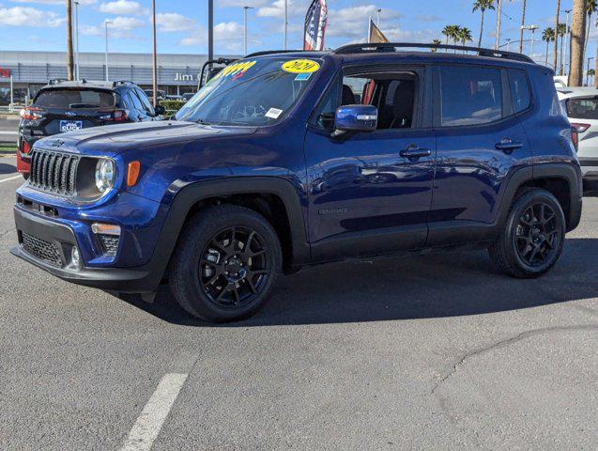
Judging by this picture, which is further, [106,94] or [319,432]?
[106,94]

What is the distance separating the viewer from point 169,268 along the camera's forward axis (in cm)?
441

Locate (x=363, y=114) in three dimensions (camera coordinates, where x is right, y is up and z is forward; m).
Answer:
(0.45, 0.77, 4.66)

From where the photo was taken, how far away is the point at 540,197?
594cm

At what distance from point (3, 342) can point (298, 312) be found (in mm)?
1989

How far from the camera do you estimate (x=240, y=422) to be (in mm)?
3258

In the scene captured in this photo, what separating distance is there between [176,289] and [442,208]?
2.20m

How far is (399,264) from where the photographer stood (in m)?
6.50

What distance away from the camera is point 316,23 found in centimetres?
1488

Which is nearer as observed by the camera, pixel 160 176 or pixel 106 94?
pixel 160 176

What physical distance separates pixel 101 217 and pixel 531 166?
11.9 feet

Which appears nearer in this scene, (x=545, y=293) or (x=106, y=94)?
(x=545, y=293)

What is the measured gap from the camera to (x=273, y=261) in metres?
4.70

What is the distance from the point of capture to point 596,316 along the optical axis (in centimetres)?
504

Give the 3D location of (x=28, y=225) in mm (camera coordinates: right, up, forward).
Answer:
(-1856, -3, 4645)

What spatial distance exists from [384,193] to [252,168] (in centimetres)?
108

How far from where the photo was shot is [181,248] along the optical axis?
14.3ft

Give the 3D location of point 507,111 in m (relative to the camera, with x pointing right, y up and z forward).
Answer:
(1.78, 0.97, 5.77)

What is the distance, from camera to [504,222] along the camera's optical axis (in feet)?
18.9

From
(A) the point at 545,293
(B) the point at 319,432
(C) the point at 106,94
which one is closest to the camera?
(B) the point at 319,432

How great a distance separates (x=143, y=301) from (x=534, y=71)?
155 inches

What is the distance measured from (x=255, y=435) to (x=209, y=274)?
1.59 meters

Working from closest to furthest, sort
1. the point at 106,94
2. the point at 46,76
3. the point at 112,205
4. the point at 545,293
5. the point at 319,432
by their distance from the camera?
the point at 319,432 < the point at 112,205 < the point at 545,293 < the point at 106,94 < the point at 46,76
